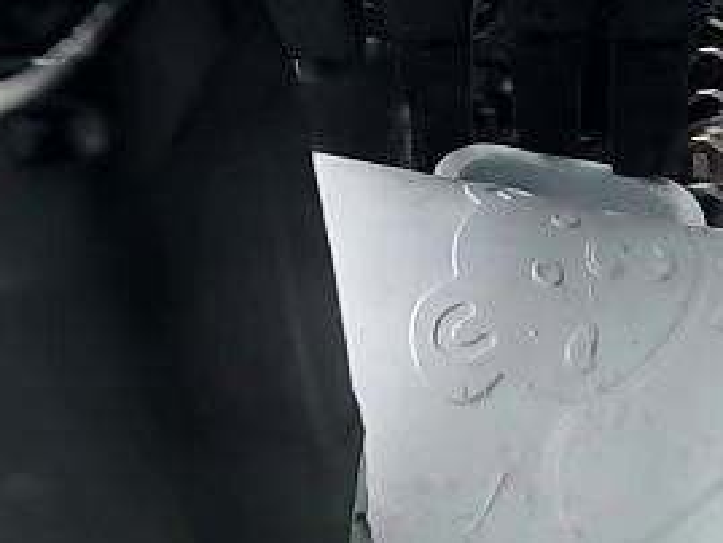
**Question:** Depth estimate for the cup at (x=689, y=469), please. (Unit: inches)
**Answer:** 3.9 in

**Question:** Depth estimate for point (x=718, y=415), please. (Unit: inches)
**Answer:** 3.9 in

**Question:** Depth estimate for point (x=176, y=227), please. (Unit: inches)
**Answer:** 2.2 in

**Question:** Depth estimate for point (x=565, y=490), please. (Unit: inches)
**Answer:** 4.0 in

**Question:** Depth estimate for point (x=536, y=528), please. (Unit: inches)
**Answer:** 4.0 in

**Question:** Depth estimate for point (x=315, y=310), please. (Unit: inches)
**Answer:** 2.9 in

